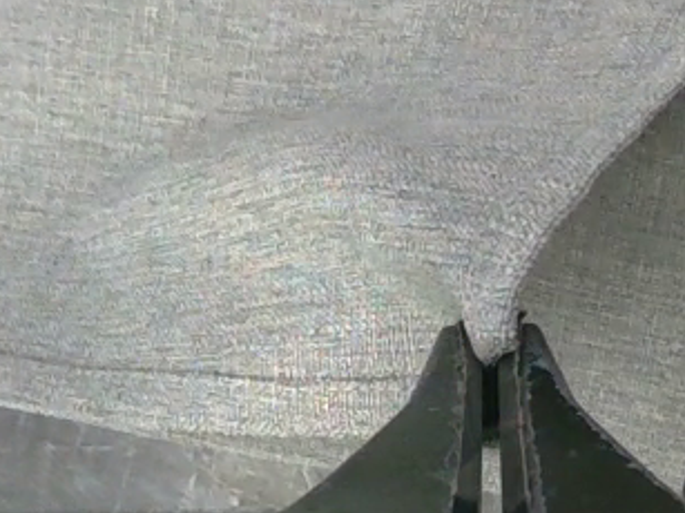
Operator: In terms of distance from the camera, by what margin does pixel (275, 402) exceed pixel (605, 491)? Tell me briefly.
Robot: Something like 5.7 inches.
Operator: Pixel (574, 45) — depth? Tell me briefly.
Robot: Roughly 8.1 inches from the viewpoint.
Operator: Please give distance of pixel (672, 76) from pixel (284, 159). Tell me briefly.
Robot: About 3.5 inches.
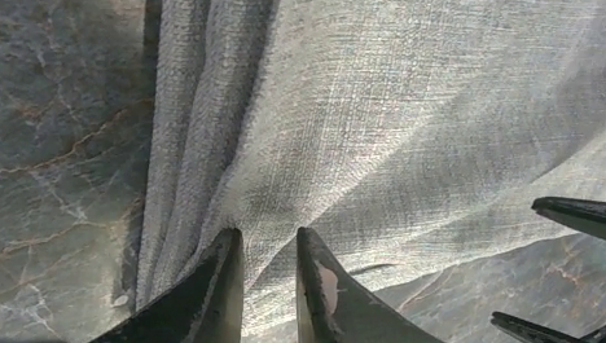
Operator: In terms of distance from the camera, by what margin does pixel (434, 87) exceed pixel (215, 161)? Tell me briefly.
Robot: Something like 1.0 inches.
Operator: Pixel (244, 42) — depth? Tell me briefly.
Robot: Roughly 4.9 inches from the viewpoint.
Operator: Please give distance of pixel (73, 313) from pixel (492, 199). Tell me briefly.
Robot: About 5.9 inches.
